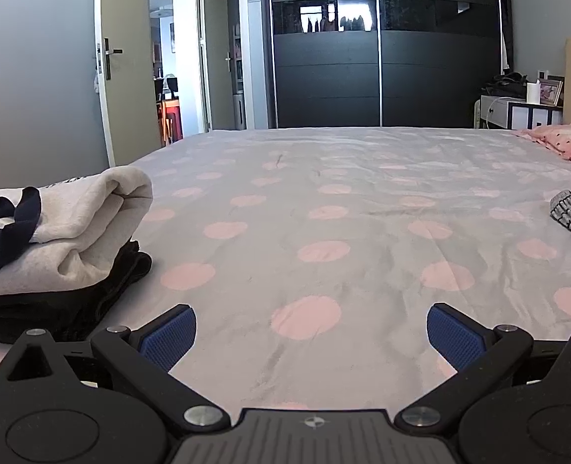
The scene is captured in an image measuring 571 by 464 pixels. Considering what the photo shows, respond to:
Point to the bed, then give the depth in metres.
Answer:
[312, 205], 0.705 metres

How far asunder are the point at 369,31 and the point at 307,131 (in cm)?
124.0

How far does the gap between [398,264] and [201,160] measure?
33.94 inches

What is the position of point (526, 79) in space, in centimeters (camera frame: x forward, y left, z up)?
(196.1, -161.0, 102.7)

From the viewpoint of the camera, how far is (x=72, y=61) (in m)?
1.637

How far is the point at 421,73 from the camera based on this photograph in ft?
7.453

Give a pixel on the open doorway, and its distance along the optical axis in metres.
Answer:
(191, 22), 3.277 metres

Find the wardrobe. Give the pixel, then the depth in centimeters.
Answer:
(381, 15), 217.1 centimeters

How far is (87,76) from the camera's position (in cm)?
177.1

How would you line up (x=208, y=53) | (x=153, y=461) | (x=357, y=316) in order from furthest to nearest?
1. (x=208, y=53)
2. (x=357, y=316)
3. (x=153, y=461)

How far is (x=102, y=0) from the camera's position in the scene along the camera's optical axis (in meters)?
1.656

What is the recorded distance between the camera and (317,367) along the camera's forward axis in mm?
318

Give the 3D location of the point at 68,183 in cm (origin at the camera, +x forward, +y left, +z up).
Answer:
(42.2, 28.3, 6.0)

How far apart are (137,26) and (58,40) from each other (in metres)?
0.808

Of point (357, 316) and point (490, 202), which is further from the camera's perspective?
point (490, 202)

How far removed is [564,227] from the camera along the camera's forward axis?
0.525 metres

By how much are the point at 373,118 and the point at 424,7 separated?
2.937 feet

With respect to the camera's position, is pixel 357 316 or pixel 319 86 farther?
pixel 319 86

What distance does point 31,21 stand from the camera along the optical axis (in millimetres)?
1289

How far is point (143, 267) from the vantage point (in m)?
0.472
